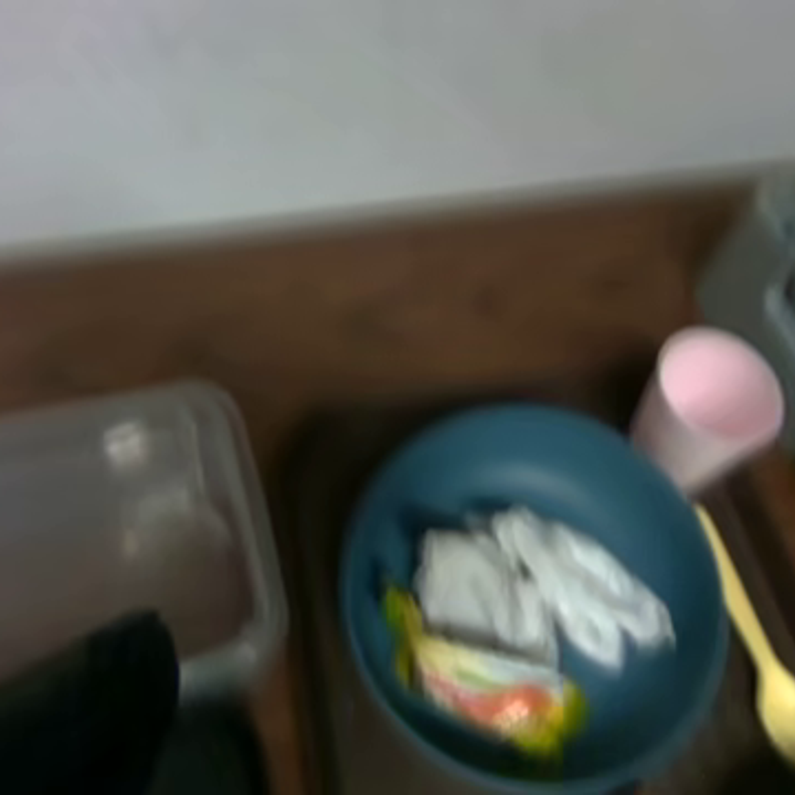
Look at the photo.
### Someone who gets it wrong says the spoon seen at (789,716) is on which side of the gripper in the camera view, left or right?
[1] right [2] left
2

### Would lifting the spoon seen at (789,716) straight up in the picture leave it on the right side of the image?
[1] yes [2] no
1

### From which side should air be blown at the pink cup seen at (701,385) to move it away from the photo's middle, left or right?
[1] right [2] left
2

